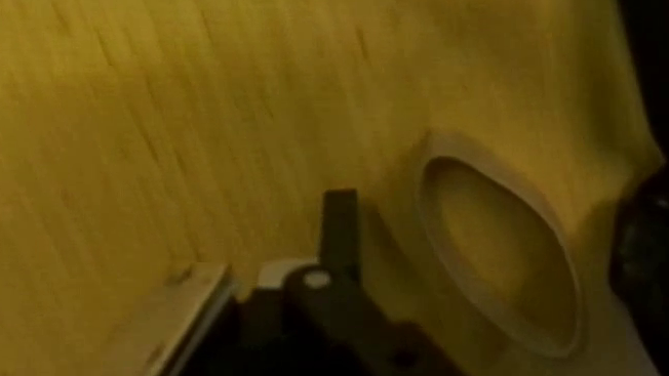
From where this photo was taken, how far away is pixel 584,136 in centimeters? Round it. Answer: 15
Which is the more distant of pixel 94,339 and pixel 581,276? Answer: pixel 94,339
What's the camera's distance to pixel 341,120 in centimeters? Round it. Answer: 16
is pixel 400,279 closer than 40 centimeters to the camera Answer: yes
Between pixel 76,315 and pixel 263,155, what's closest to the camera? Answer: pixel 263,155
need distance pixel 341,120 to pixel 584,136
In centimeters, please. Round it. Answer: 5
